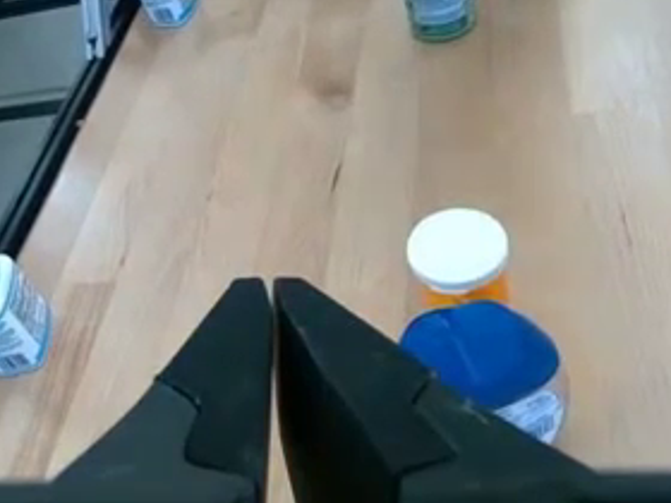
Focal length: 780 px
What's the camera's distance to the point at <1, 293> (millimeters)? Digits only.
435
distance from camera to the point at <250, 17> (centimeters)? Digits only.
67.2
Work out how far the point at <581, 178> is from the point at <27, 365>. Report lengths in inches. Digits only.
13.8
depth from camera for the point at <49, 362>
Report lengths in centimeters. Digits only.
47.0
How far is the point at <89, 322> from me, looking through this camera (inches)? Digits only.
19.1
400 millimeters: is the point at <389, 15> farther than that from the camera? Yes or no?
yes
